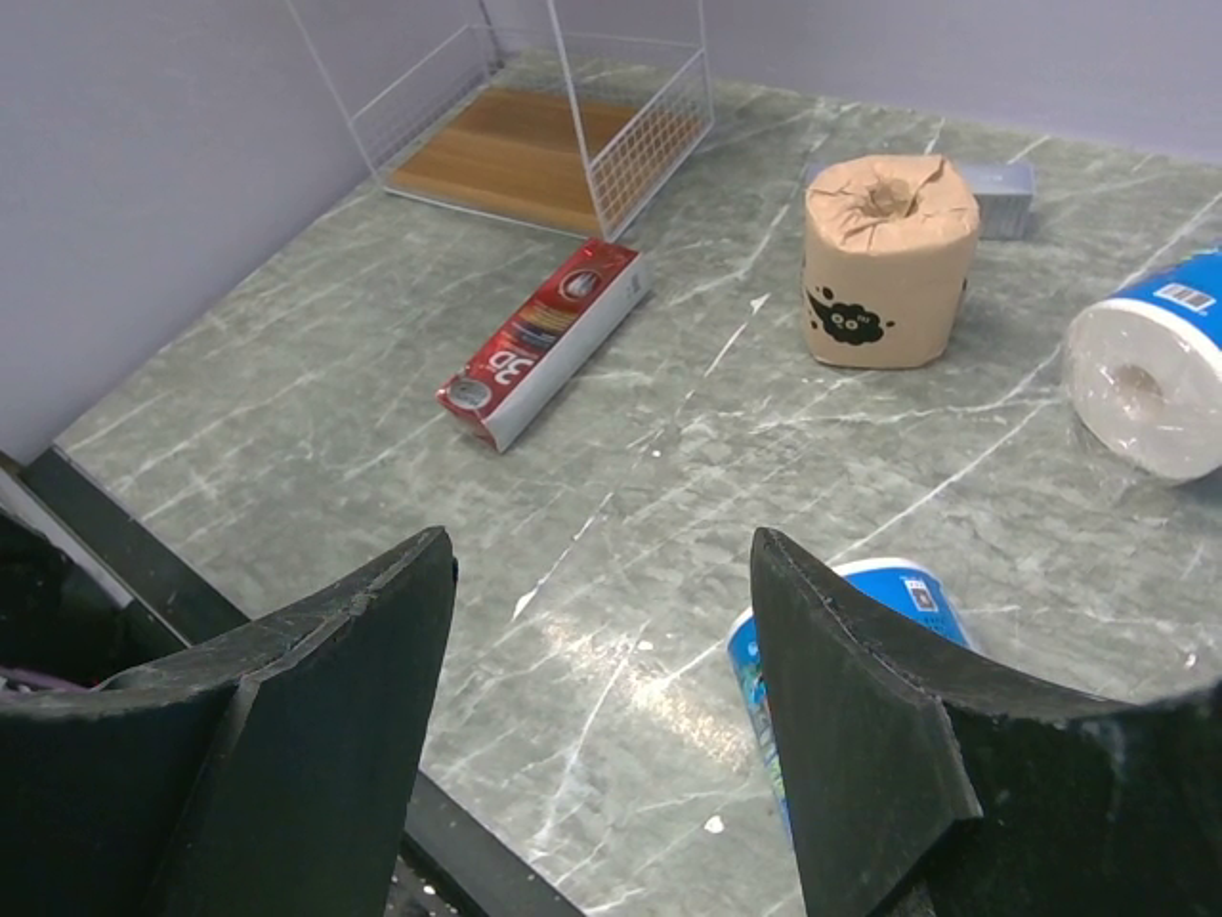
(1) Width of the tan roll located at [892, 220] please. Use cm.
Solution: about 10.1 cm
